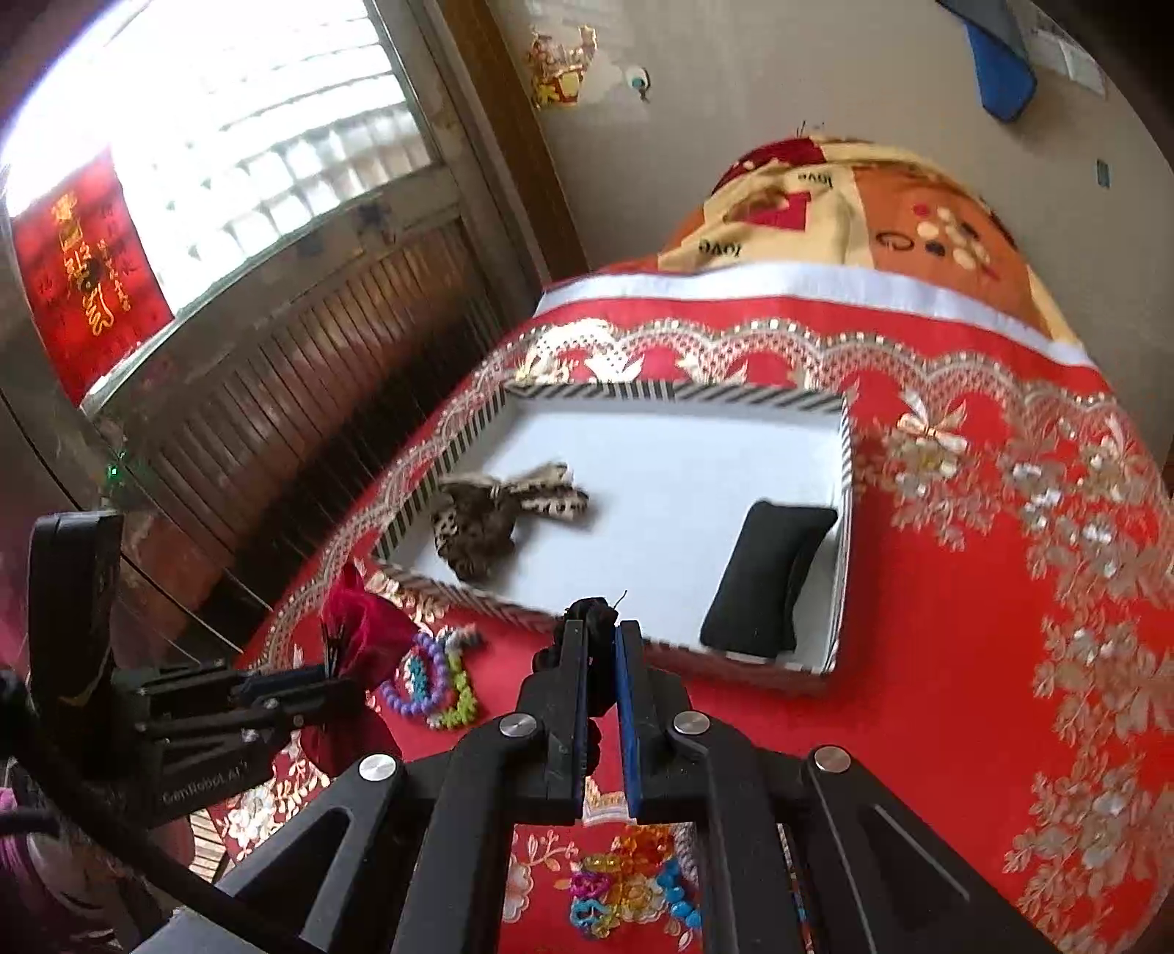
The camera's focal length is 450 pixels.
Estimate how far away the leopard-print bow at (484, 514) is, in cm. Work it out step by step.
True size ~ 12.0 cm
Opposite edges: (437, 547), (562, 463)
Size in pixels = sqrt((562 - 437)**2 + (547 - 463)**2) = 151 px
Depth = focal length * true size / size in pixels = 450 * 12.0 / 151 = 35.8 cm
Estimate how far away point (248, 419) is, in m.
0.419
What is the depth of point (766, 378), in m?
0.377
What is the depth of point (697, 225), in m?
0.536
